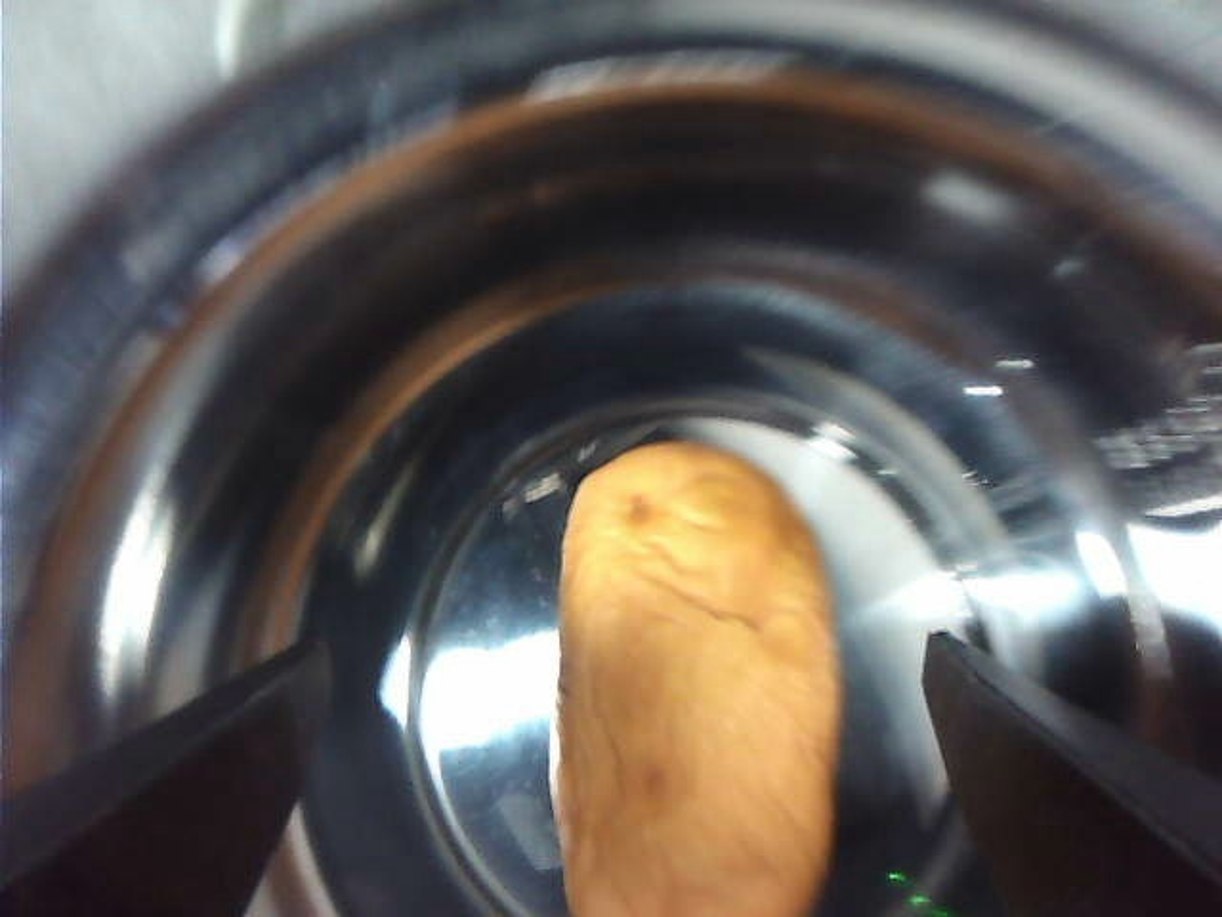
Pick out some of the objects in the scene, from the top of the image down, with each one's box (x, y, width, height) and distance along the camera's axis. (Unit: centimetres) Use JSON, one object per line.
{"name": "shiny metal bowl", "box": [4, 0, 1218, 915], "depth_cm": 16.6}
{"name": "orange potato", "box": [556, 443, 284, 474], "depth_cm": 13.5}

